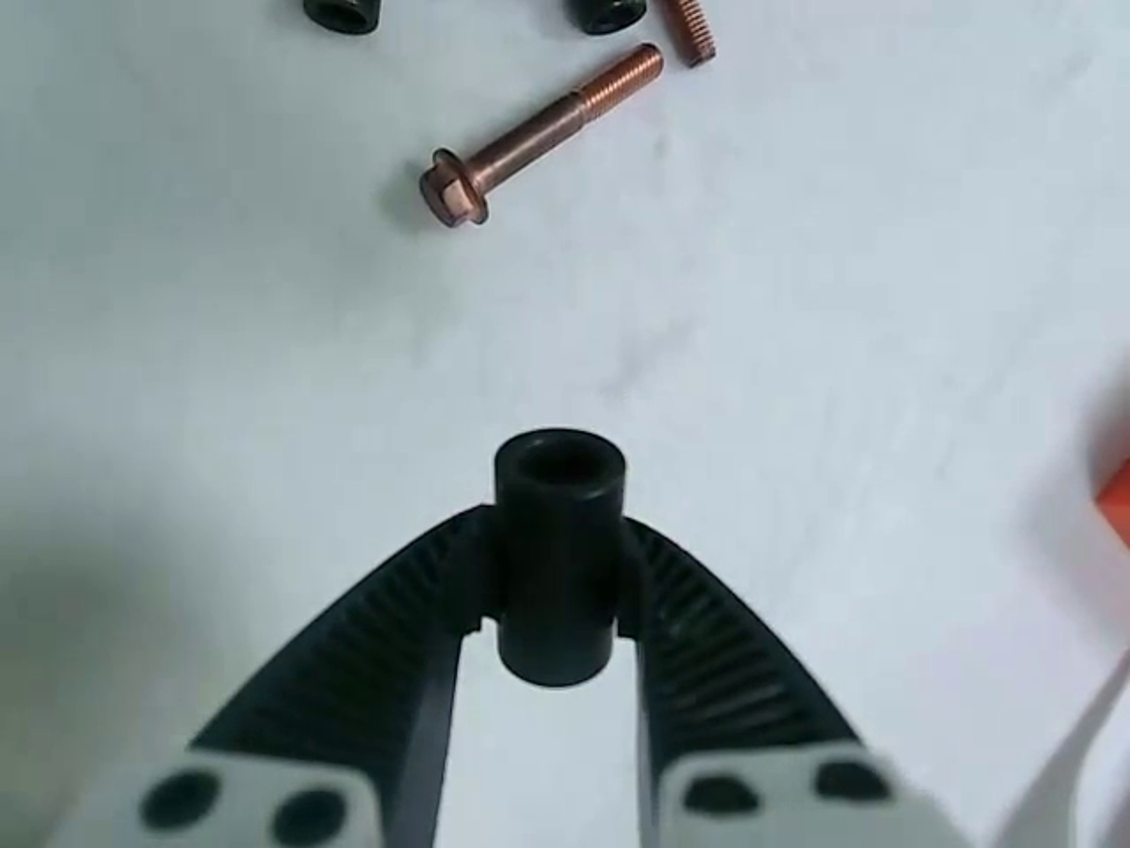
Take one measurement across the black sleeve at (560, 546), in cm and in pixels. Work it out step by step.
Actual size ≈ 4.4 cm
Edges: (560, 430), (560, 686)
Size in the image = 686 - 430 = 256 px
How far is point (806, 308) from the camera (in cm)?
23.2
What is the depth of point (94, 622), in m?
0.190
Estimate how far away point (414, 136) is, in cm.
20.5
